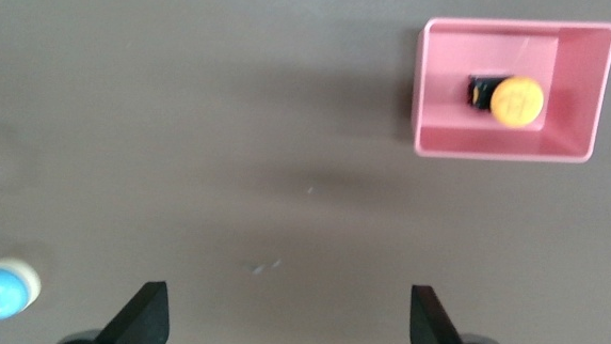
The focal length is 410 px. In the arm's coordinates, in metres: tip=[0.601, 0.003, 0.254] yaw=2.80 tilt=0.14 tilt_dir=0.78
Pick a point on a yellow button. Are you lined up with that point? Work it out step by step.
Yellow button: at (516, 102)
Going straight down, the gripper lands at: (322, 142)
Gap right in the picture ≈ 0.154 m
Gap up in the picture ≈ 0.054 m
Picture right, in the arm's axes = (cos(yaw), sin(yaw)) = (cos(2.80), sin(2.80)) = (-0.942, 0.335)
Picture up, in the arm's axes = (-sin(yaw), cos(yaw)) = (-0.335, -0.942)
Move = gap right × picture right + gap up × picture up = 0.154 × (-0.942, 0.335) + 0.054 × (-0.335, -0.942) = (-0.163, 0.001) m
New position = tip + move = (0.601, 0.003) + (-0.163, 0.001) = (0.438, 0.004) m
Length of the move = √((-0.163)² + 0.001²) = 0.163 m
Lined up (within 0.02 m)? 0.163 ≥ 0.02, so no
